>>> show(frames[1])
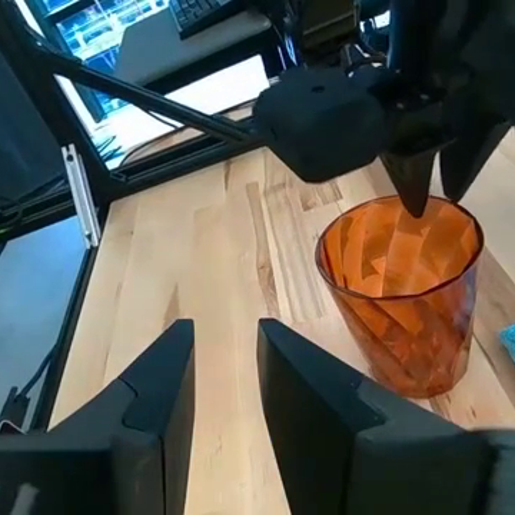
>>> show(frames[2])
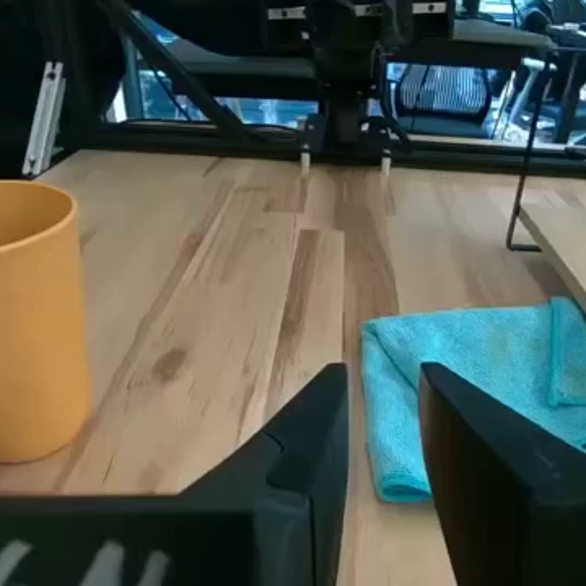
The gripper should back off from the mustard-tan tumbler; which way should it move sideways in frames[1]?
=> left
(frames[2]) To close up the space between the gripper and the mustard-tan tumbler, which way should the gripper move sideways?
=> left
